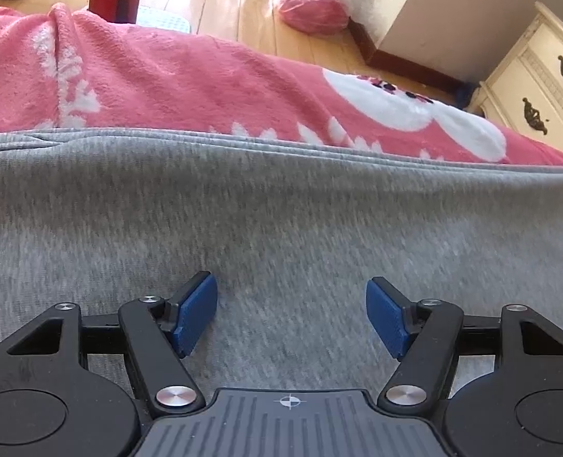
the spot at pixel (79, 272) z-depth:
13.5 centimeters.
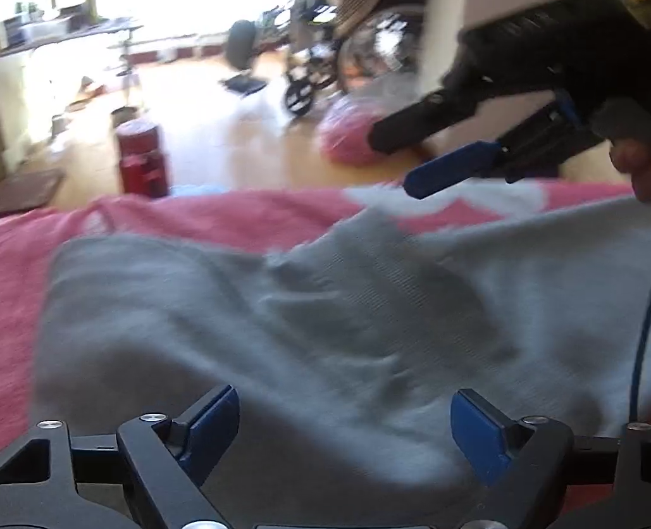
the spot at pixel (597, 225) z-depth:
33.8 centimeters.
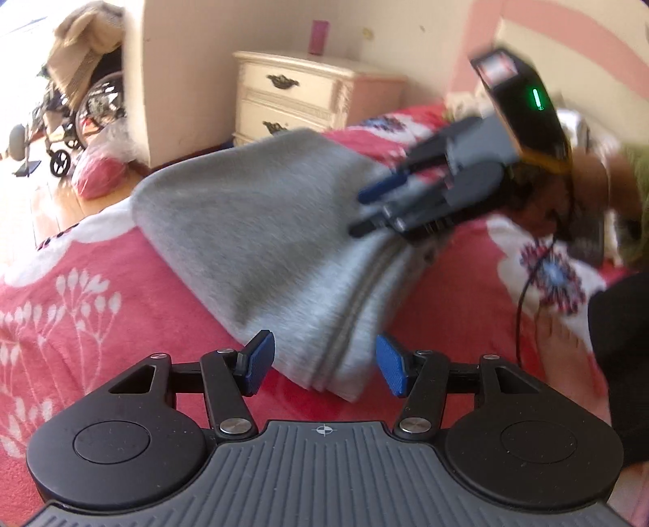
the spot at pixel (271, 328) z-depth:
19.1 centimeters.
